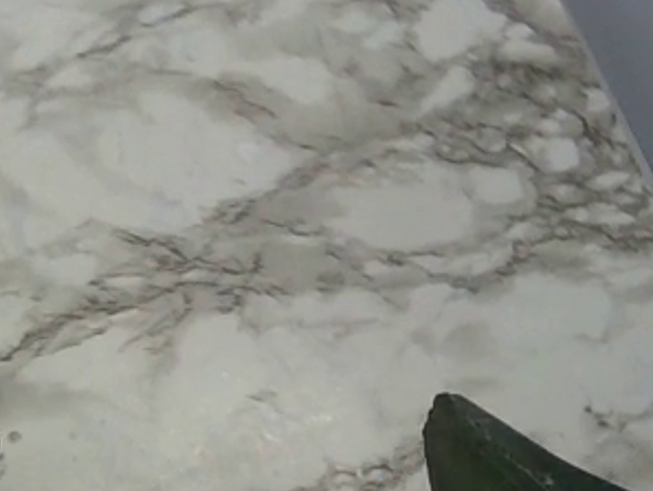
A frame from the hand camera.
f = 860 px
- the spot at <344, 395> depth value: 43.8 centimetres
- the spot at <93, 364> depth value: 42.0 centimetres
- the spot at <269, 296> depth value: 44.9 centimetres
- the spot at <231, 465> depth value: 41.5 centimetres
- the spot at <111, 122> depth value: 46.9 centimetres
